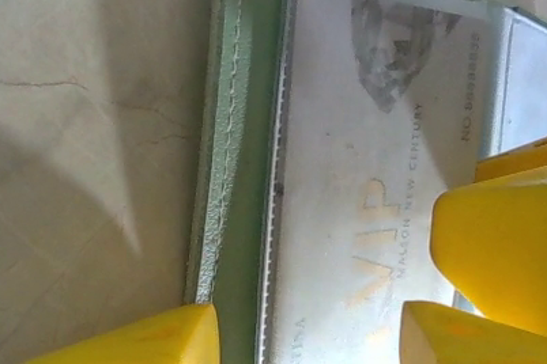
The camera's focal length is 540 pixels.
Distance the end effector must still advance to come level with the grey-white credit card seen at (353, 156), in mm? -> 27 millimetres ahead.
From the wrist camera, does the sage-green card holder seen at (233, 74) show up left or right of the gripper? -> Left, I think.
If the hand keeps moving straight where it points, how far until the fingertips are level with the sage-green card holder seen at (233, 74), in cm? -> 1.8 centimetres from the fingertips.
